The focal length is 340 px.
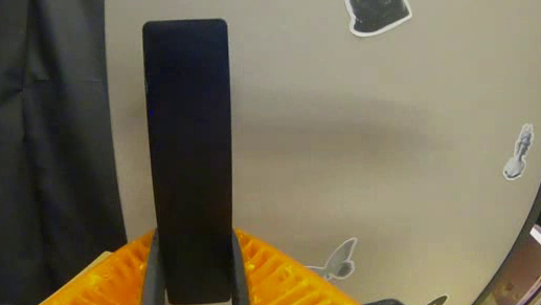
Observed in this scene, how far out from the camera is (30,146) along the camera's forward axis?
2.683 ft

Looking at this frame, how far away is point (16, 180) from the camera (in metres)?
0.79

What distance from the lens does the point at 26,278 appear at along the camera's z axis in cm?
79.8

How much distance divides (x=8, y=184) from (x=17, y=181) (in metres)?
0.03

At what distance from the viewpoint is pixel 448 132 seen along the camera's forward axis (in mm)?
210

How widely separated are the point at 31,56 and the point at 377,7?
97.7 centimetres

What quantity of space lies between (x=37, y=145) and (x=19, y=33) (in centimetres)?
38.9

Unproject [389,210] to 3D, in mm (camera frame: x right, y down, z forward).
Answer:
(80, 46, 219)

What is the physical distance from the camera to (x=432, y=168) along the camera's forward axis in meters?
0.22

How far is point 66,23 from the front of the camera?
30.70 inches

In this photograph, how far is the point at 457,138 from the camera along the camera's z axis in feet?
0.70

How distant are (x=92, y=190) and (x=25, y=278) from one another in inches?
16.49

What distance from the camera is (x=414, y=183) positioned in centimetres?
21.7

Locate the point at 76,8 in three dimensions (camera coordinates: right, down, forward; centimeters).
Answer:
(-54.6, -45.8, 78.2)
